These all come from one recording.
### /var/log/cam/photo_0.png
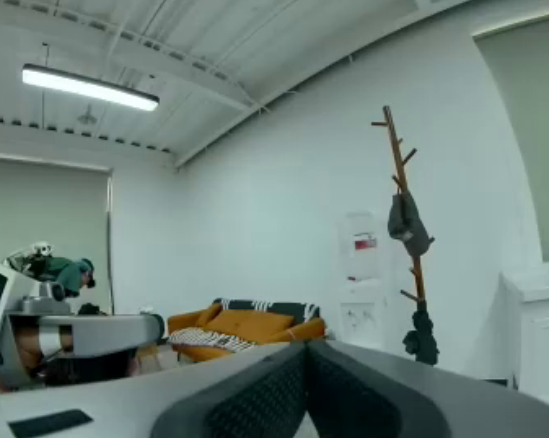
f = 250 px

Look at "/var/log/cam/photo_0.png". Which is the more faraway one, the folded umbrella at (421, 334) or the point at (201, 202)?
The point at (201, 202).
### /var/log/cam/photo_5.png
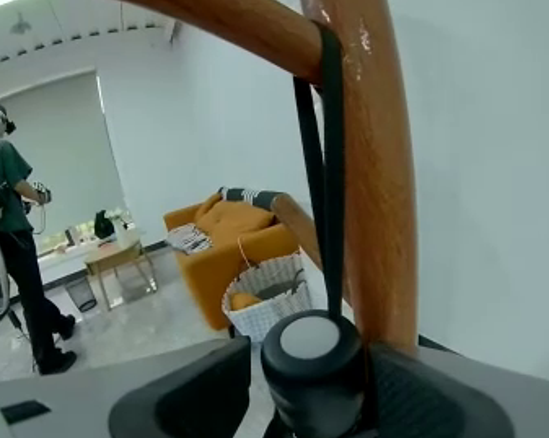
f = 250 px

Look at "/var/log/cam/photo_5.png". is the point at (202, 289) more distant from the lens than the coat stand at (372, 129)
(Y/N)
Y.
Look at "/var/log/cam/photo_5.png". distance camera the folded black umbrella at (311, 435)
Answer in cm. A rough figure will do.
Roughly 9 centimetres.
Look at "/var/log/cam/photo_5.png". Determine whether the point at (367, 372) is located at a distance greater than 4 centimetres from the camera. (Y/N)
Y.
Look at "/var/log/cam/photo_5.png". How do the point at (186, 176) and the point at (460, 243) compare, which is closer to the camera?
The point at (460, 243).
